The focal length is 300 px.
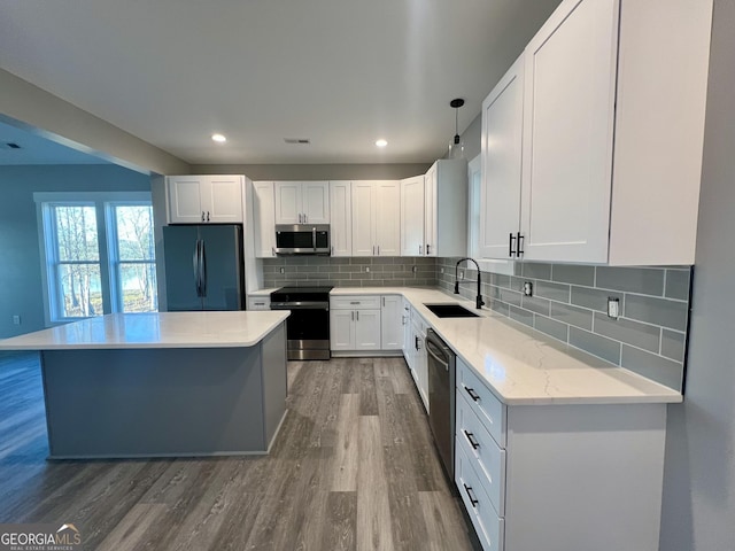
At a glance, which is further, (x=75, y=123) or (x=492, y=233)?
(x=75, y=123)

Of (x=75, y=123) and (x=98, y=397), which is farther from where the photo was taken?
(x=75, y=123)

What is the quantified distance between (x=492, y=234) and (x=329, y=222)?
8.95 feet

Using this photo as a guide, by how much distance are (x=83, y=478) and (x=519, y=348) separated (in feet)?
8.95

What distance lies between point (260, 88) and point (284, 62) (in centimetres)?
42

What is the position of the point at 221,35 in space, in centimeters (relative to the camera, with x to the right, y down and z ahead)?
(-86, -142, 176)

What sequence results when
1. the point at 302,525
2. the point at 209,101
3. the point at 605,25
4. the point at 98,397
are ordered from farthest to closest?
the point at 209,101 → the point at 98,397 → the point at 302,525 → the point at 605,25

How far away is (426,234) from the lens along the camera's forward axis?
3.55m

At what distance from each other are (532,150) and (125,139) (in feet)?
12.7

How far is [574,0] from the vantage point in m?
1.04

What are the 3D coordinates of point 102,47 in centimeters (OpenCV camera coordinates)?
(-165, -142, 186)

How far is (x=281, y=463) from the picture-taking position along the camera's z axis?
6.52ft

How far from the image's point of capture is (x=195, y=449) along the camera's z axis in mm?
2049

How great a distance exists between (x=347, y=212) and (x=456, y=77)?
2.21 metres

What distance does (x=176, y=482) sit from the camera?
5.98 ft

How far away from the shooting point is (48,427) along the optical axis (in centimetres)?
201

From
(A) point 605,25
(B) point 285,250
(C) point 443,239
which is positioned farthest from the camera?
(B) point 285,250

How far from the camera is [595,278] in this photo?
4.61ft

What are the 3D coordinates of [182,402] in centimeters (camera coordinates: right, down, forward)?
(-125, 85, 201)

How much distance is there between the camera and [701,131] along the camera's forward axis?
945 millimetres

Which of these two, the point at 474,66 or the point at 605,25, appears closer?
the point at 605,25

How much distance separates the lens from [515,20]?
65.6 inches

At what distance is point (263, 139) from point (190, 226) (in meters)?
1.41
